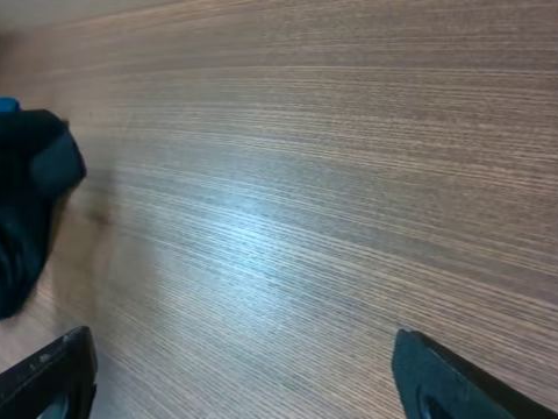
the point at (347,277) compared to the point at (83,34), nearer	the point at (347,277)
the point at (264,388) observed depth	25 cm
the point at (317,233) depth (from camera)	26 cm
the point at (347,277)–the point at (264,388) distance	9 cm
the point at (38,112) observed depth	46 cm
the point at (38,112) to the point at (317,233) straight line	42 cm
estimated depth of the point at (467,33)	26 cm
